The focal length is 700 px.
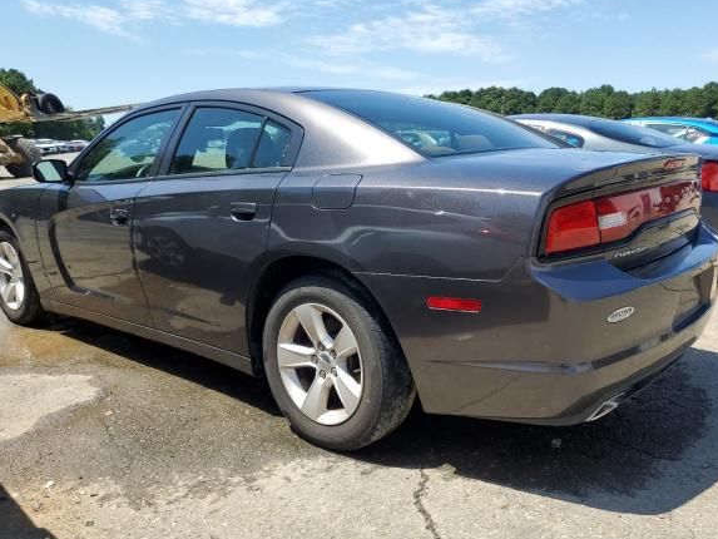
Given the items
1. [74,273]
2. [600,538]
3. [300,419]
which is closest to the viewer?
[600,538]

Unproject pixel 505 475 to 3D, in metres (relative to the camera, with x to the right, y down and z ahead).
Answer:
(0.58, 0.81, 2.77)

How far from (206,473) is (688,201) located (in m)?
2.30

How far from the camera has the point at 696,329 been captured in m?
2.88

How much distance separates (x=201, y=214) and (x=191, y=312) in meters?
0.49

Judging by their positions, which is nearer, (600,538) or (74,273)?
(600,538)

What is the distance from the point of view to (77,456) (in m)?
3.00

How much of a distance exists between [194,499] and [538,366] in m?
1.36

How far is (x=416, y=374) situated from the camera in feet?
8.66

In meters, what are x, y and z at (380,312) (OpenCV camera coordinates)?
(0.08, 0.17, 2.73)

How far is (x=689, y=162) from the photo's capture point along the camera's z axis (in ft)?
9.71

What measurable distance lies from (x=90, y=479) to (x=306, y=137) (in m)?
1.66

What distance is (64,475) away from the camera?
284 centimetres

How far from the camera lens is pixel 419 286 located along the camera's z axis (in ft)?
8.27

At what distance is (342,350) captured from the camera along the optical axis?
2.85 meters

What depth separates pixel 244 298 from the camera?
10.3 feet

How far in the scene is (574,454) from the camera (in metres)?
2.91

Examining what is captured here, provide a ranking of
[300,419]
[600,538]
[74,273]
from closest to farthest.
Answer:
[600,538], [300,419], [74,273]

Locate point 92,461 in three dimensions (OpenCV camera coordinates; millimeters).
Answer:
(-1117, 805, 2953)

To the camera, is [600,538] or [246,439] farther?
[246,439]

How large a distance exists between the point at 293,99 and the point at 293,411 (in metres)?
1.41

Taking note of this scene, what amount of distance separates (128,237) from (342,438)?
1622 mm

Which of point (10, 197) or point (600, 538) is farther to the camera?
point (10, 197)
